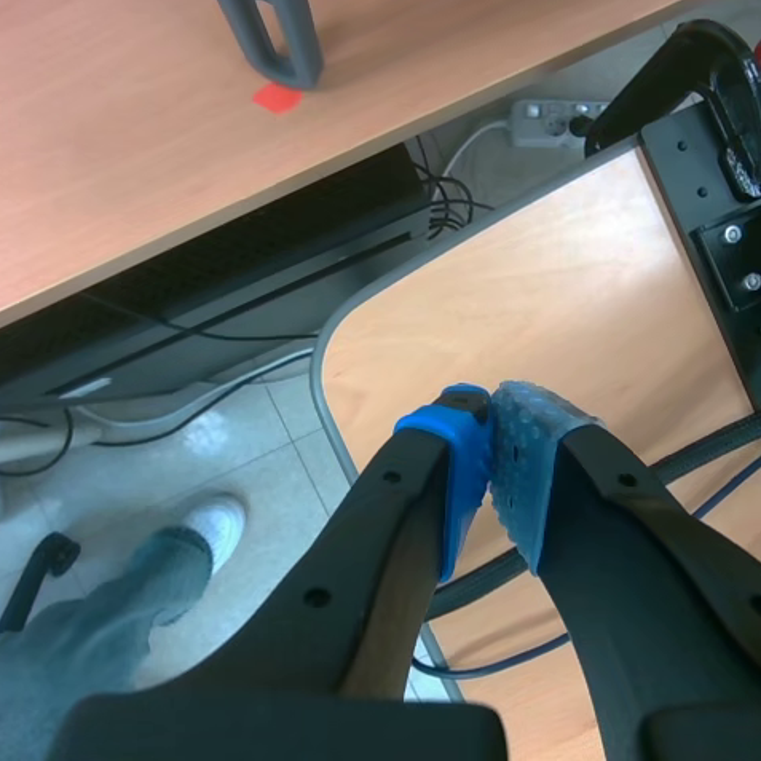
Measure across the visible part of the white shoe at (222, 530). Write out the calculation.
Real span ≈ 9.2 cm
Edges: (205, 502), (234, 549)
Span in the image = √((234 − 205)² + (549 − 502)²) = 55 px
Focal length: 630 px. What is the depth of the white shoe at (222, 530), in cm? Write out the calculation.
Distance = focal length × real span / span in the image = 630 × 9.2 / 55 = 105.4 cm
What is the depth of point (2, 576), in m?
1.08
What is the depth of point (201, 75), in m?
0.38
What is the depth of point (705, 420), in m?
0.38
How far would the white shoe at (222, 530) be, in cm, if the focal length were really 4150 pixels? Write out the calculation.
Distance = focal length × real span / span in the image = 4150 × 9.2 / 55 = 694.2 cm
